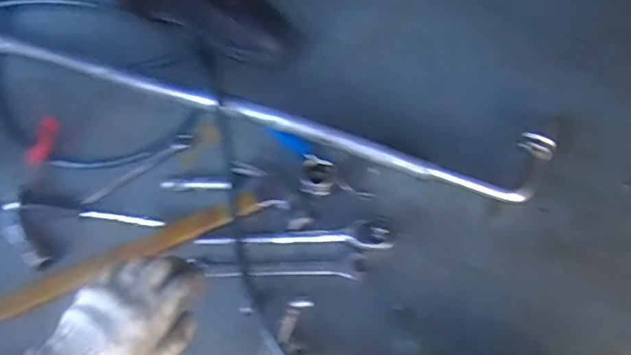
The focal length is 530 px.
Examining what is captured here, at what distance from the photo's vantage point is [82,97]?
2.562 ft

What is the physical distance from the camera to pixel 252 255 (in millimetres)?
649

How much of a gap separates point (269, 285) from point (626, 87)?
0.588 meters

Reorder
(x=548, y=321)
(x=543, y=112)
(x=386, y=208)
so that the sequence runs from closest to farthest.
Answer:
(x=548, y=321) < (x=386, y=208) < (x=543, y=112)

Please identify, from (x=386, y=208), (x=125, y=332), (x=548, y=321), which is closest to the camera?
(x=125, y=332)

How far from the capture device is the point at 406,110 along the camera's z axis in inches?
32.05

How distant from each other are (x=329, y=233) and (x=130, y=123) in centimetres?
33.3

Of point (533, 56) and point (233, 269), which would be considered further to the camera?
point (533, 56)

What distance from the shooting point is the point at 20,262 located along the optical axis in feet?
2.144

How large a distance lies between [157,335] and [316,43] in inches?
20.75

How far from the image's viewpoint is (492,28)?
840mm

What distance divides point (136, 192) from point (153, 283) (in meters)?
0.273

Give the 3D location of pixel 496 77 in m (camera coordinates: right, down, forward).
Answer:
(0.274, -0.152, 0.808)

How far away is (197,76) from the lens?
0.801 meters

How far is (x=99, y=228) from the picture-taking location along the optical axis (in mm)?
673

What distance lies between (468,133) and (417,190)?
13.6 centimetres

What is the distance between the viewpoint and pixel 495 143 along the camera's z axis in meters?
0.776

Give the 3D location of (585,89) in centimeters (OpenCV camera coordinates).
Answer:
(39.7, -13.0, 78.5)

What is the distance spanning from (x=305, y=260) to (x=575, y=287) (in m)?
0.341

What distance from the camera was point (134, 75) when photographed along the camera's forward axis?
80.3 centimetres

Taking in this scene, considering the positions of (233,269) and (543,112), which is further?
(543,112)

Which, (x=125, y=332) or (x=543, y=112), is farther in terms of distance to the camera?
(x=543, y=112)

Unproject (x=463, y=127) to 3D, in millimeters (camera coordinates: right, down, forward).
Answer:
(221, -75, 794)
